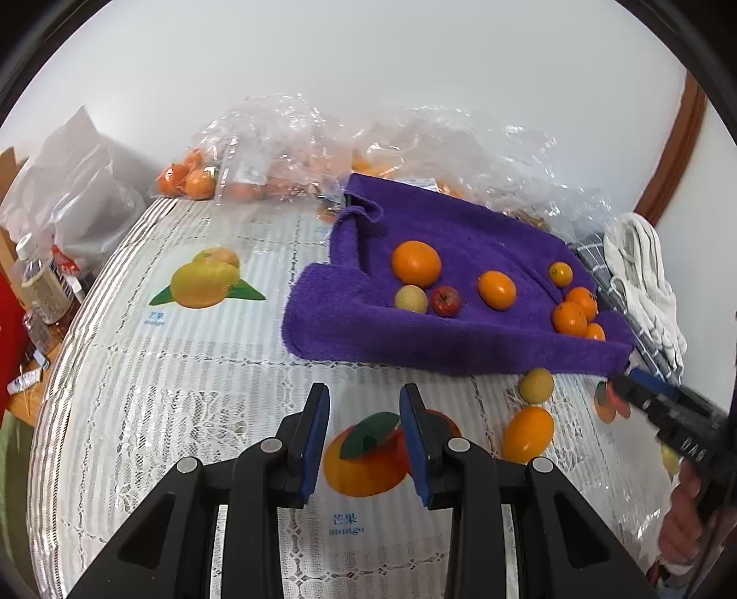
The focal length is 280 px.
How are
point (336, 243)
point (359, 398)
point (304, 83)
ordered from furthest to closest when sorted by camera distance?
1. point (304, 83)
2. point (336, 243)
3. point (359, 398)

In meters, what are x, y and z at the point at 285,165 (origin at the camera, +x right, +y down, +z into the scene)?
(-0.081, -0.155, 0.248)

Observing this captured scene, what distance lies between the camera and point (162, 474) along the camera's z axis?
0.327 ft

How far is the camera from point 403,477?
0.437 ft

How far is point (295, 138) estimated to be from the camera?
24.9 centimetres

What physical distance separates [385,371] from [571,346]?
0.16 m

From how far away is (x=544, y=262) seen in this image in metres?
0.32

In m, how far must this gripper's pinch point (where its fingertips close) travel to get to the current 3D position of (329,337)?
0.04

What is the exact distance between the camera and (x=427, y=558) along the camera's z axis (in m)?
0.10

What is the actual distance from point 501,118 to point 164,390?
20.03 inches

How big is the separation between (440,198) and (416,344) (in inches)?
8.50

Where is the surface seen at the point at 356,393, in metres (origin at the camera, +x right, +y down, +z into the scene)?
(-0.005, 0.043, 0.160)

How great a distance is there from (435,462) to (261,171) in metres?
0.28

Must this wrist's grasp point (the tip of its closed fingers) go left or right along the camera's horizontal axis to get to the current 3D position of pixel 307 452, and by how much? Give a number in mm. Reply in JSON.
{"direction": "left", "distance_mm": 17}

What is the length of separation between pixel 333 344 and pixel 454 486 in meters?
0.11

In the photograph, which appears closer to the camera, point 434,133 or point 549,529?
point 549,529

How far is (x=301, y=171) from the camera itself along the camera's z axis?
0.828ft

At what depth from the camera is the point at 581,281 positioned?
0.30 metres

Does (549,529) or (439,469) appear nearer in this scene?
(549,529)

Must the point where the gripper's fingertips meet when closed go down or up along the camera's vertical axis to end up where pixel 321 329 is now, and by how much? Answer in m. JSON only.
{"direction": "up", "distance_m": 0.029}

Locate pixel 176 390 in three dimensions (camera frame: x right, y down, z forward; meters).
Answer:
(-0.106, 0.040, 0.131)

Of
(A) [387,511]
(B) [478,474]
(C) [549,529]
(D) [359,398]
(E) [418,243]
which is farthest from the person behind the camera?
(E) [418,243]

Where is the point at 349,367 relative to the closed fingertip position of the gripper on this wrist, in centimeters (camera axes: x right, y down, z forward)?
(-1.0, -0.6, 4.0)

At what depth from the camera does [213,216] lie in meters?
0.24

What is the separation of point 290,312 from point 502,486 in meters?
0.13

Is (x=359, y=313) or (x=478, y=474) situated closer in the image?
(x=478, y=474)

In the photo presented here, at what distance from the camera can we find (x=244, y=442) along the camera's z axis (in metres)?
0.13
